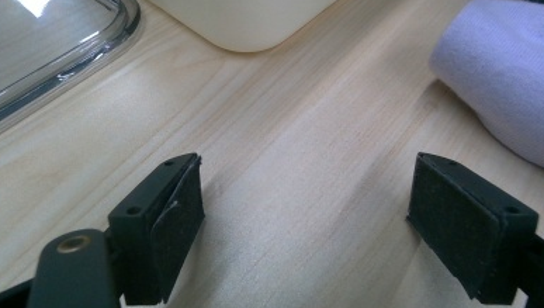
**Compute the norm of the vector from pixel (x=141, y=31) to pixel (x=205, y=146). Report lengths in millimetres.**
77 millimeters

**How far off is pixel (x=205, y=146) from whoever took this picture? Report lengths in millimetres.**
119 millimeters

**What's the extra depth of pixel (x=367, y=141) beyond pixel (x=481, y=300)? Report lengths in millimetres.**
56 millimeters

